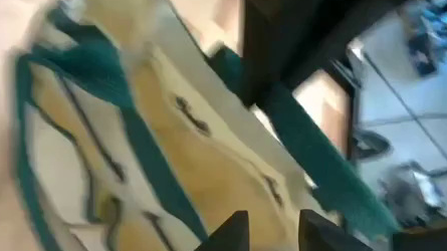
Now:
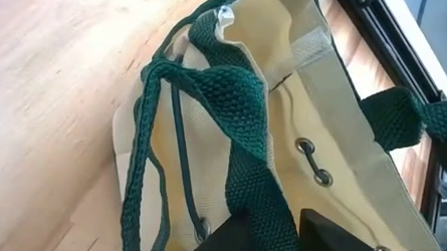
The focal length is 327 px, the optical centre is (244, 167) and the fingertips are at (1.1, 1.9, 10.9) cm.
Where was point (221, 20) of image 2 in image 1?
[75, 8]
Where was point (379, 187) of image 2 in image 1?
[246, 128]
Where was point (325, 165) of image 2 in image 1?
[200, 116]
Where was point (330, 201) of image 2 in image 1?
[215, 146]
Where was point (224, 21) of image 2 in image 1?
[78, 8]
